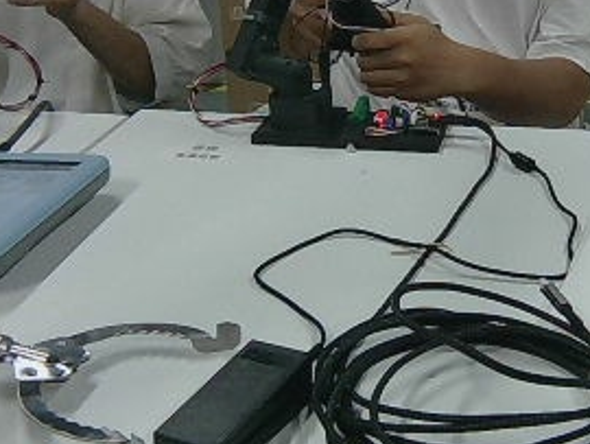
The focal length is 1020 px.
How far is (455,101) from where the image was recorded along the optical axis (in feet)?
4.296

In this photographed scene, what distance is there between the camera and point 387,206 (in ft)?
3.006

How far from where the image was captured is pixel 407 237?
86.0 centimetres

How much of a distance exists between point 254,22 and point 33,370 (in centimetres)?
52.7

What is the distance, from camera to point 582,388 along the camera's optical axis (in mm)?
619

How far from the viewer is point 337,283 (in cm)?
80.1

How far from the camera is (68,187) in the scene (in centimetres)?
91.1

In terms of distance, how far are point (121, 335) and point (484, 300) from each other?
0.264 meters

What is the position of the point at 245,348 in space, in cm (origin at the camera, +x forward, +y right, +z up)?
(67.0, -3.1, -8.2)

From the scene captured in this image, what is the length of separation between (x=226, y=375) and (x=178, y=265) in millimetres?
212

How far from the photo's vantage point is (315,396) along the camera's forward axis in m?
0.639

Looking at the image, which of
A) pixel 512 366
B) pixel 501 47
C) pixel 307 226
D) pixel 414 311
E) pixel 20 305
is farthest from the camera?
pixel 501 47

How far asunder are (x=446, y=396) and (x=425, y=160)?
0.408 metres

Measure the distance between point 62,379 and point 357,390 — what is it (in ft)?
0.621

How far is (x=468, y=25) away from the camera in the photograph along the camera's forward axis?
1.384m

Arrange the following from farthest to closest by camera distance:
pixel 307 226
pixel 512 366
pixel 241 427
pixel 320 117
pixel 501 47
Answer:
pixel 501 47 → pixel 320 117 → pixel 307 226 → pixel 512 366 → pixel 241 427

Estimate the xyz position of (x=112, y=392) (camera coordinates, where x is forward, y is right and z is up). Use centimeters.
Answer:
(69.0, -11.7, -11.1)

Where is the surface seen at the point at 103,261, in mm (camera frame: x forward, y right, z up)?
(860, -153, -32)

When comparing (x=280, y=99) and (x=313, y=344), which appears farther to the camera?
(x=280, y=99)

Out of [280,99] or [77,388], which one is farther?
[280,99]

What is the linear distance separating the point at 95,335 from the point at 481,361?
10.45 inches

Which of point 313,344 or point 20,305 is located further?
point 20,305

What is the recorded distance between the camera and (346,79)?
1305mm
